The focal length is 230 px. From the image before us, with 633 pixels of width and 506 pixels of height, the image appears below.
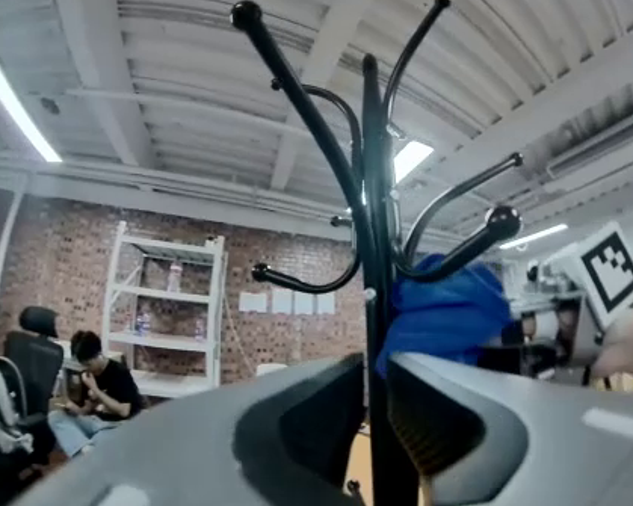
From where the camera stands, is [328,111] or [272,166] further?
[272,166]

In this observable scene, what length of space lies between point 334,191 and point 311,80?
1.677m

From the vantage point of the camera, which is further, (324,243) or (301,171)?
(324,243)

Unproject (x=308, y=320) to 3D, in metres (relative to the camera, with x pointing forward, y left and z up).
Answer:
(2.603, 0.099, -0.785)

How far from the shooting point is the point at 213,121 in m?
1.845

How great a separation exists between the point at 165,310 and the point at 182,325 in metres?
0.231

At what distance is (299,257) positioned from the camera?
277.9 centimetres

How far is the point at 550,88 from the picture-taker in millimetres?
885

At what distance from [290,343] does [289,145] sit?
200.8 cm

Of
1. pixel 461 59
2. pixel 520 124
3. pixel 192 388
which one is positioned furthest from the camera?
pixel 192 388

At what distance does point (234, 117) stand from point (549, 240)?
16.513 feet

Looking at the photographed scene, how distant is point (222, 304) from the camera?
2.390 meters

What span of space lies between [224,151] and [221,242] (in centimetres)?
99.2

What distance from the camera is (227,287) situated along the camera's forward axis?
2448 mm

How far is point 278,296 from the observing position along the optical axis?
2577 mm

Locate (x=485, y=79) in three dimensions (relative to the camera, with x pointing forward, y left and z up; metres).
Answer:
(1.075, -1.145, 1.258)

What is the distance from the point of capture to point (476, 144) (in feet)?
5.309

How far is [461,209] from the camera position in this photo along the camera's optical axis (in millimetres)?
2882

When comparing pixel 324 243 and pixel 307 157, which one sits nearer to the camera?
pixel 307 157

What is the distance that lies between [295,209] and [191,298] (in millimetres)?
1397

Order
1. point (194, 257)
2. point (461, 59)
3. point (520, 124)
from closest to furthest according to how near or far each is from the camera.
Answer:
point (461, 59) → point (520, 124) → point (194, 257)

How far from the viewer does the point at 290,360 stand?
2433 millimetres

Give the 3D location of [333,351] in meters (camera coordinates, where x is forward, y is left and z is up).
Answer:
(2.591, -0.171, -1.167)
